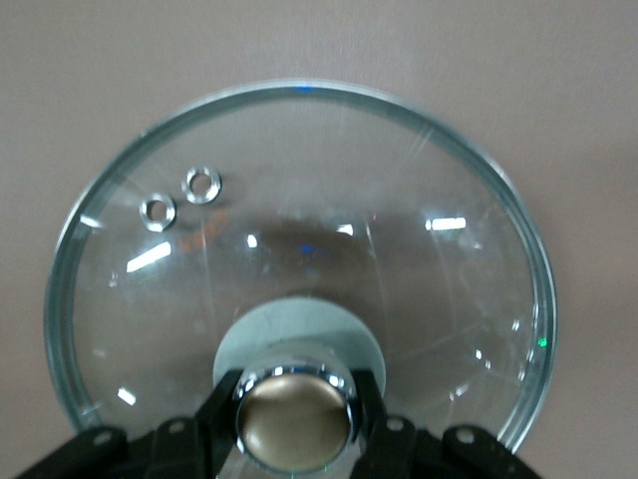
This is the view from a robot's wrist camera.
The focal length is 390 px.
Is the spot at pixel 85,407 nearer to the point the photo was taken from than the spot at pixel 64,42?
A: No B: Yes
A
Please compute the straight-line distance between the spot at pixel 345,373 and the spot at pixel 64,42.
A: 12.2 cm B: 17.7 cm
B
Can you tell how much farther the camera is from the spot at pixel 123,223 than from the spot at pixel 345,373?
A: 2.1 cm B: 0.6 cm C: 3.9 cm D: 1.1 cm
C
